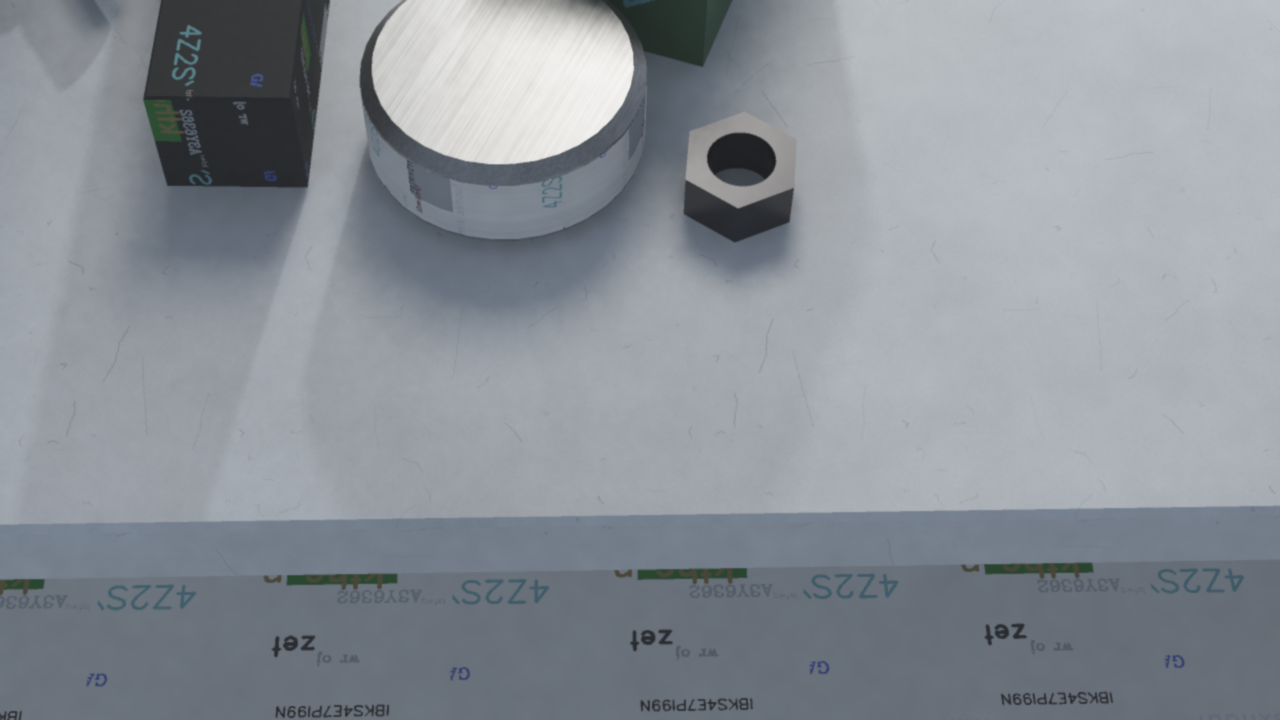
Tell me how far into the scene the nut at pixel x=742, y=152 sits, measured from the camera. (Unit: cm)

61.6

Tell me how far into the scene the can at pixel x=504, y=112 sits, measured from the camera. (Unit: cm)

58.7

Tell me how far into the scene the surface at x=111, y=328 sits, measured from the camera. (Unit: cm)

58.5

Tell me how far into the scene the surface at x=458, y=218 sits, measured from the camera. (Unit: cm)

59.4

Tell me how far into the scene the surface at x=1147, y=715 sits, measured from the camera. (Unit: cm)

146.3

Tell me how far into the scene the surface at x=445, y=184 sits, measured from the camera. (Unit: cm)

58.2

